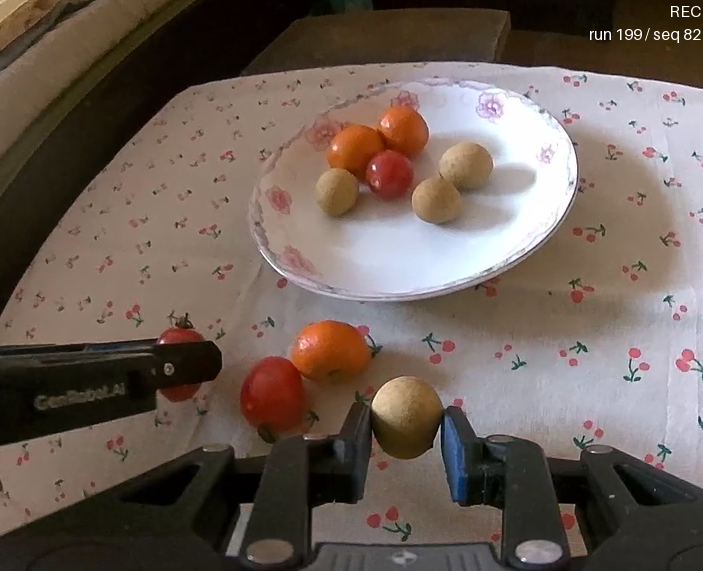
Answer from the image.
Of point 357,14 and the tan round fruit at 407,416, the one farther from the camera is point 357,14.
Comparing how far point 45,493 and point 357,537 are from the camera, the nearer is point 357,537.
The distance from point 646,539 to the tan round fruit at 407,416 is 0.087 metres.
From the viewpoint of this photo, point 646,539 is 0.048 metres away.
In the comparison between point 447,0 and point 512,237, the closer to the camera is point 512,237.
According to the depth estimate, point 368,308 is 0.239 metres from the camera.
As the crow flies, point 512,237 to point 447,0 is 0.895 metres.
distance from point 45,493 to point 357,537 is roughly 0.207 metres
